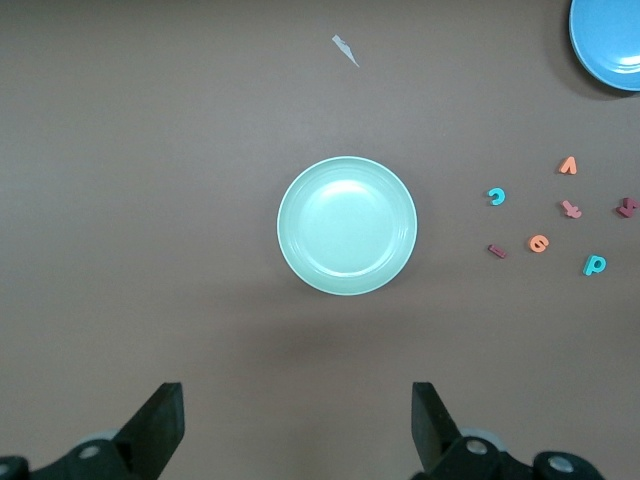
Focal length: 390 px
true distance pixel [505, 119] to pixel [103, 366]	71 centimetres
pixel [326, 369] depth value	60 centimetres
depth of pixel [505, 119]	55 centimetres
range to pixel [216, 269]	58 centimetres
camera depth of pixel [103, 366]	60 centimetres
measured depth of pixel [310, 243]	57 centimetres
camera-to-pixel [477, 363] distance	60 centimetres
